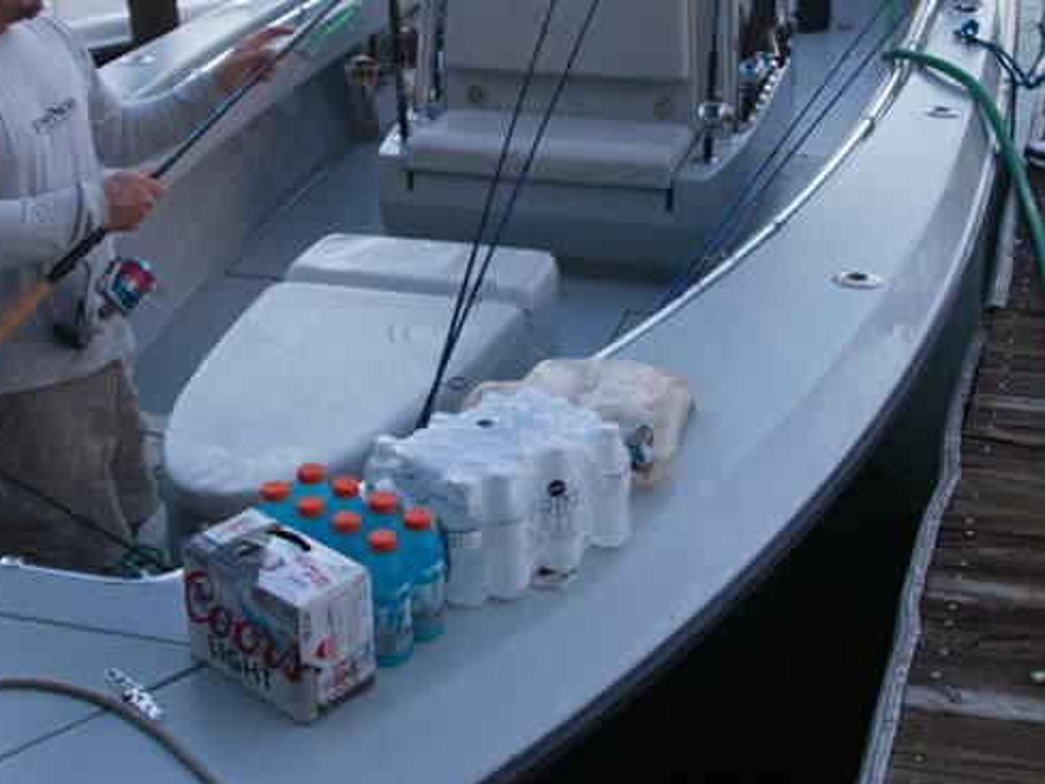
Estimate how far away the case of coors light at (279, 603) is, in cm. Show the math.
Edges: (279, 523), (279, 712)
Physical size ≈ 23.0 cm
Size in pixels = 712 − 523 = 189 px
Focal length ≈ 1740 px
Distance from the camera = focal length × physical size ÷ size in pixels = 1740 × 23.0 ÷ 189 = 211.7 cm
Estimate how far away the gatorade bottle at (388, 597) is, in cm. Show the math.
Edges: (384, 527), (397, 665)
Physical size ≈ 17.8 cm
Size in pixels = √((397 − 384)² + (665 − 527)²) = 139 px
Distance from the camera = focal length × physical size ÷ size in pixels = 1740 × 17.8 ÷ 139 = 222.8 cm
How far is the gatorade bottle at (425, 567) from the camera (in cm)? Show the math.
Edges: (415, 506), (433, 639)
Physical size ≈ 17.5 cm
Size in pixels = √((433 − 415)² + (639 − 506)²) = 134 px
Distance from the camera = focal length × physical size ÷ size in pixels = 1740 × 17.5 ÷ 134 = 227.2 cm
